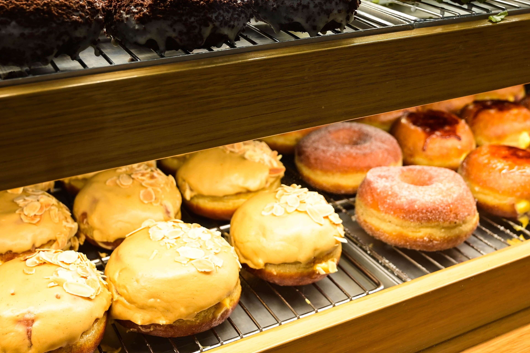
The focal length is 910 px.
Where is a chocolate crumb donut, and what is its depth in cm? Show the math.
Location: (177, 10)
Edges: (105, 10), (251, 10)
Apparent span = 251 − 105 = 146 px
True span ≈ 9.3 cm
Depth = focal length × true span / apparent span = 910 × 9.3 / 146 = 58.0 cm
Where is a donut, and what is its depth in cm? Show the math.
Location: (172, 280)
Edges: (108, 285), (237, 273)
Apparent span = √((237 − 108)² + (285 − 273)²) = 130 px
True span ≈ 9.1 cm
Depth = focal length × true span / apparent span = 910 × 9.1 / 130 = 63.7 cm
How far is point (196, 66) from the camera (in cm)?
56.4
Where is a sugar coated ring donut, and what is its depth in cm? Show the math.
Location: (416, 207)
Edges: (356, 197), (477, 217)
Apparent span = √((477 − 356)² + (217 − 197)²) = 123 px
True span ≈ 10.0 cm
Depth = focal length × true span / apparent span = 910 × 10.0 / 123 = 74.0 cm
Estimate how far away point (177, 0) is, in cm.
57.2
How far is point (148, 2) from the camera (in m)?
0.573
